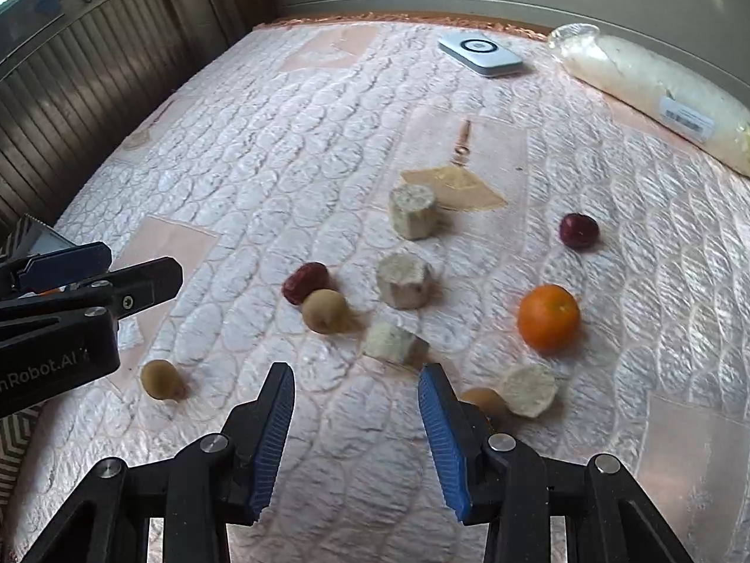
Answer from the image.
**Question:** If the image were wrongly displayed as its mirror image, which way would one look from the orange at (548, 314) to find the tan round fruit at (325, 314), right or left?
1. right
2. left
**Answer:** 1

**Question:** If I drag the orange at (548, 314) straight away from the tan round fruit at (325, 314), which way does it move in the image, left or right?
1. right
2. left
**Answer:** 1

